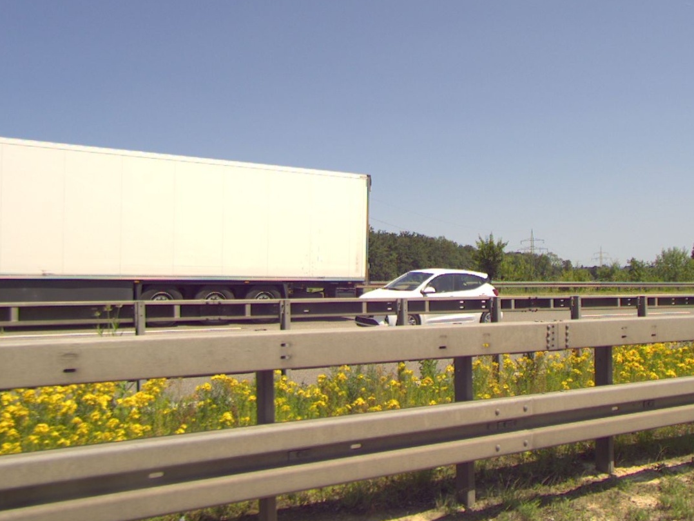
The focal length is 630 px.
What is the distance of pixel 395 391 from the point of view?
230 inches

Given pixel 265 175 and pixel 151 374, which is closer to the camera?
pixel 151 374

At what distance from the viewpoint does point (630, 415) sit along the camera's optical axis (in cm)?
422

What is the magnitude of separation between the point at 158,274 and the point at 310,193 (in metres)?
4.49

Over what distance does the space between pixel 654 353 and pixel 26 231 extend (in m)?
12.4

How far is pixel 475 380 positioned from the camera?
6.47 metres

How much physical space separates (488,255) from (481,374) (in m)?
36.1

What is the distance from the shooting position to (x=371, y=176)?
18000 millimetres

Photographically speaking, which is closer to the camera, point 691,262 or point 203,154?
point 203,154

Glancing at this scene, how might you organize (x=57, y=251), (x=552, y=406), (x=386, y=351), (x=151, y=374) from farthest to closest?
(x=57, y=251) > (x=552, y=406) > (x=386, y=351) > (x=151, y=374)

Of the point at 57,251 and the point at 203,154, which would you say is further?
the point at 203,154

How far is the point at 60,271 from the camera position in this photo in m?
14.2

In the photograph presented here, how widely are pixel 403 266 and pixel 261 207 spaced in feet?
15.4

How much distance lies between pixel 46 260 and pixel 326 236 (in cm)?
690

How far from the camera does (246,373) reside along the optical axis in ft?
10.6

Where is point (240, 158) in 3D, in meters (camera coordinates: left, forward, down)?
(2.71, 16.13, -2.47)

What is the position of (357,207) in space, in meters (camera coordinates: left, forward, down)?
(-0.29, 17.82, -1.43)

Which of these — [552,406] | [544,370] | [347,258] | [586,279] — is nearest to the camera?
[552,406]

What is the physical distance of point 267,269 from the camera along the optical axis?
1654 cm

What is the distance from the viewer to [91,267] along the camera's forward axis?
14495mm

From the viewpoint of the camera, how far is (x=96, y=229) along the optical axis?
47.7 feet

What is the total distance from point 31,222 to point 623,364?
1240 centimetres

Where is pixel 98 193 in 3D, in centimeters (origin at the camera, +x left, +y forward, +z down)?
(565, 1454, -145)
